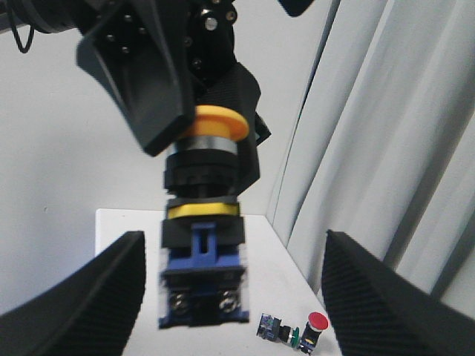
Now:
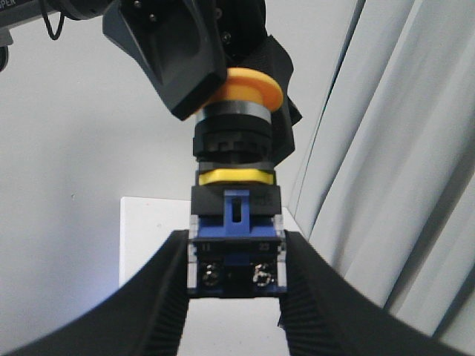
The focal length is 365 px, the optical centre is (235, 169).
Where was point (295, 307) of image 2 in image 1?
on the gripper
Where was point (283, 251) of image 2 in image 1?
moved
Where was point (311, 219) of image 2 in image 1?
[288, 226]
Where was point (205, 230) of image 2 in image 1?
moved
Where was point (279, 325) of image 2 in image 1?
on the gripper
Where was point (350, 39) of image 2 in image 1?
[322, 50]
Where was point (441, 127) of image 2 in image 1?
[409, 136]
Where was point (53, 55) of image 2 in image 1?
[24, 66]
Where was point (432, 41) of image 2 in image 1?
[399, 53]
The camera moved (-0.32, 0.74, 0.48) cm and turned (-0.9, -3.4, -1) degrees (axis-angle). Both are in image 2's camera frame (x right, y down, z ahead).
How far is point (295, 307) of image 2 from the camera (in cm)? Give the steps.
Same point in image 1: it moves with the camera, so can't triangulate
Depth ≈ 7.2 cm
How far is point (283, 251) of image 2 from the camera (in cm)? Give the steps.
Same point in image 1: it moved, so can't triangulate
Depth ≈ 10.4 cm
